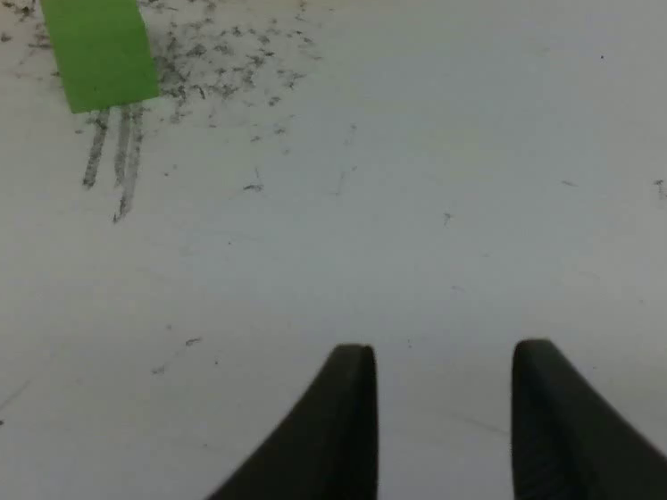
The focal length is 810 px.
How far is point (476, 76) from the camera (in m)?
0.36
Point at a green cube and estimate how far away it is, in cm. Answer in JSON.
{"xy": [96, 29], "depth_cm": 31.3}
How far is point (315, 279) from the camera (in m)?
0.27
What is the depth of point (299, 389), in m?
0.24
